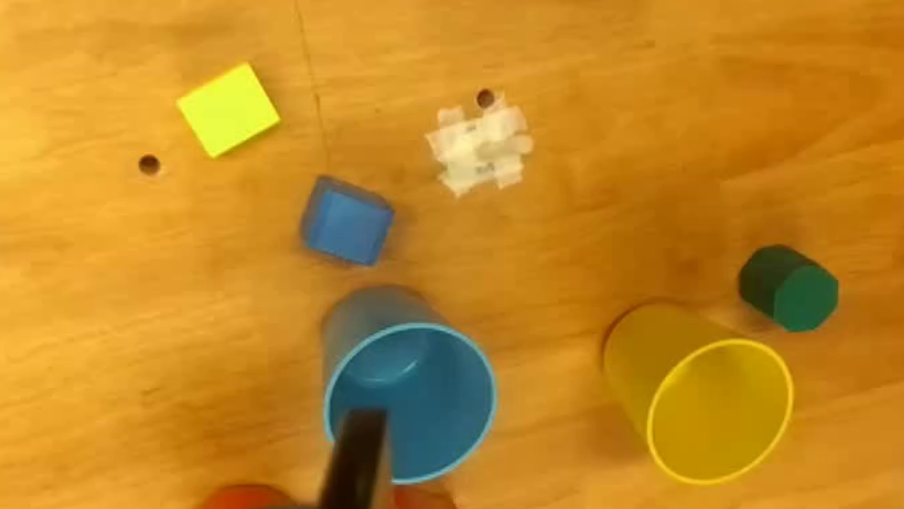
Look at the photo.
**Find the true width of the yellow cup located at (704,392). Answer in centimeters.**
roughly 9.7 centimeters

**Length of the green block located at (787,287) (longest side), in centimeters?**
roughly 5.2 centimeters

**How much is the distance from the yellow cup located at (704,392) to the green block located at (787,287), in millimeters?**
roughly 73 millimeters

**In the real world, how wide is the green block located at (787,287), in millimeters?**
roughly 36 millimeters

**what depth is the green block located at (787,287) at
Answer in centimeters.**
roughly 51.9 centimeters

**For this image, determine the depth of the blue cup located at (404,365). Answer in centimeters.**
roughly 51.5 centimeters

